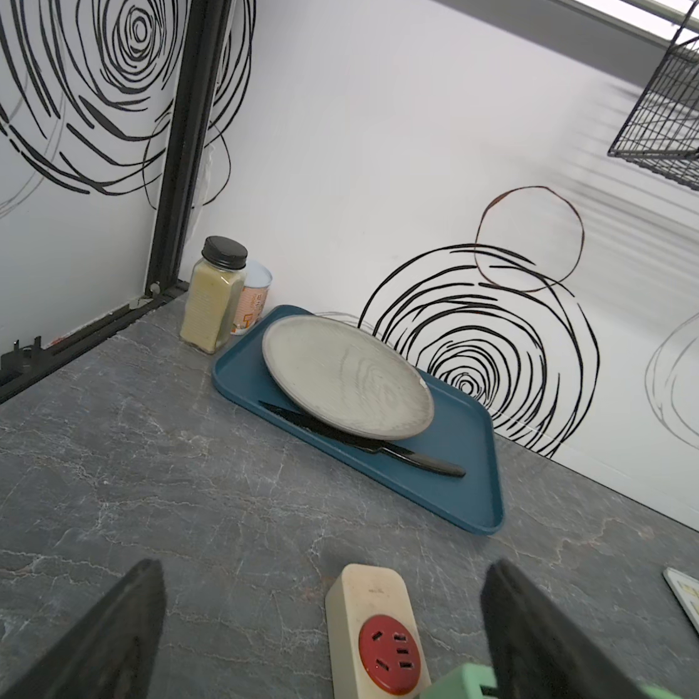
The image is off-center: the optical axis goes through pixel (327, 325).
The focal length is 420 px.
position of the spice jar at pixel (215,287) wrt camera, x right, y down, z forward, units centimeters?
(-10.7, -4.3, 40.5)

